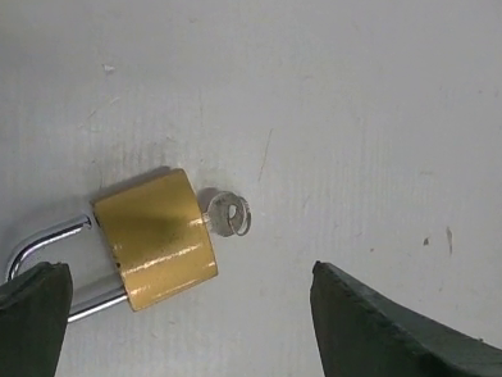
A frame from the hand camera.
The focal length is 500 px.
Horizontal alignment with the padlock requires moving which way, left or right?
left
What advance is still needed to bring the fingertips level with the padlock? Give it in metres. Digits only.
0.039
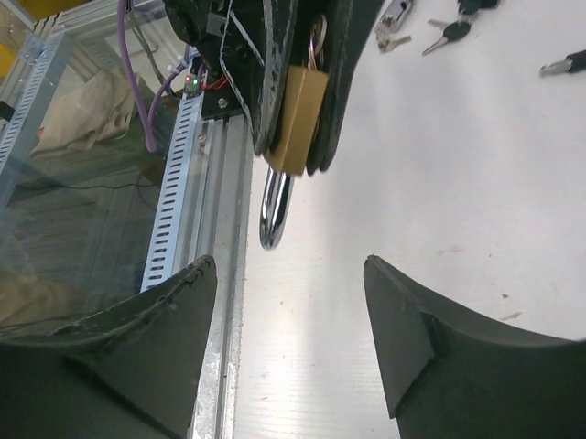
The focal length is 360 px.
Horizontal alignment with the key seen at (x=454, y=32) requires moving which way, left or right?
right
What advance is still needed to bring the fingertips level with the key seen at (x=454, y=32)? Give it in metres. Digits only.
0.351
